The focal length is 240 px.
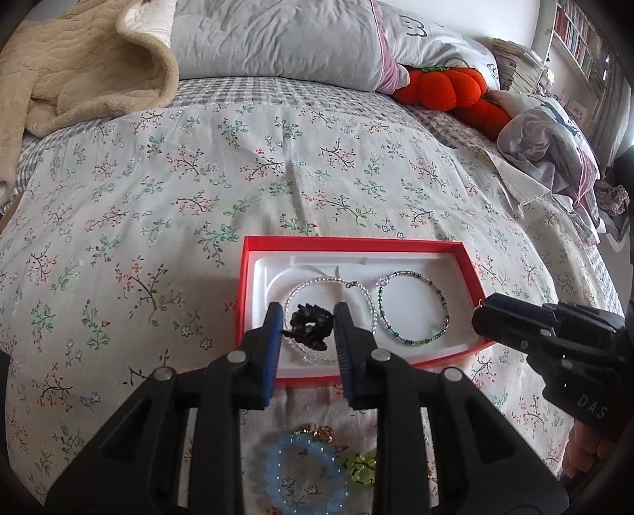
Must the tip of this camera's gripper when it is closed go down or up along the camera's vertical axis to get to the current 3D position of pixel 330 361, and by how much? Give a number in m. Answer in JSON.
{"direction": "down", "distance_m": 0.032}

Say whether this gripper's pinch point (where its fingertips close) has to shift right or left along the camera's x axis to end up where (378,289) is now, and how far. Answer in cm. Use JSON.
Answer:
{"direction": "right", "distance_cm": 5.2}

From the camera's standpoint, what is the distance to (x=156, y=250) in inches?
7.86

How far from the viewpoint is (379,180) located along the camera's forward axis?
33.5 cm

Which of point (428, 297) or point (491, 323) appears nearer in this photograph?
point (491, 323)

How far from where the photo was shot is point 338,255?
6.81 inches

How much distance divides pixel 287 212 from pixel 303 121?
18.0 centimetres

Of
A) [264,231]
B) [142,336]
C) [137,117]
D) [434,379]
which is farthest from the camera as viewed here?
[137,117]

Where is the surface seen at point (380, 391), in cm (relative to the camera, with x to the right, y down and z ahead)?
(2.3, 4.5, 6.5)

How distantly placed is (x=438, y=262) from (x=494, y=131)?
0.716m

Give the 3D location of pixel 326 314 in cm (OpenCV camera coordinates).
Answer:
(1.0, 3.3, 12.0)

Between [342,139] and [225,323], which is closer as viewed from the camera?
[225,323]

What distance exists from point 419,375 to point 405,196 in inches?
11.72

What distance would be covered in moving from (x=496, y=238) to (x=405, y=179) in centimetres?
17.3

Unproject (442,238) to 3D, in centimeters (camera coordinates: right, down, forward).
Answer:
(16.1, -1.3, 25.8)

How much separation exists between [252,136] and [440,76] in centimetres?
63.3

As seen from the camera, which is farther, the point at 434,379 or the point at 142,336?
the point at 142,336

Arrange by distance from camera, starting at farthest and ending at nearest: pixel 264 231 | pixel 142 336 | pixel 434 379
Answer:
pixel 264 231 > pixel 142 336 > pixel 434 379

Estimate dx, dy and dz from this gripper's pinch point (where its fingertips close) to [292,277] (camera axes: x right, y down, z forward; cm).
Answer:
(-0.9, -1.5, 3.7)

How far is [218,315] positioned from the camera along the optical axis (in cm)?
17.6

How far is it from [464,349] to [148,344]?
0.746ft

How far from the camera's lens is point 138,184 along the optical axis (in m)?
0.265

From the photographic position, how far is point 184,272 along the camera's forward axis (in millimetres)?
190

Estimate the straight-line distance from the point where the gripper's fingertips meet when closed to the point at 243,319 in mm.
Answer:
36

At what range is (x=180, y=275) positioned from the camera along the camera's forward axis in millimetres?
188

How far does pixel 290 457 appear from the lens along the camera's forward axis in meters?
0.120

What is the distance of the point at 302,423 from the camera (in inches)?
5.36
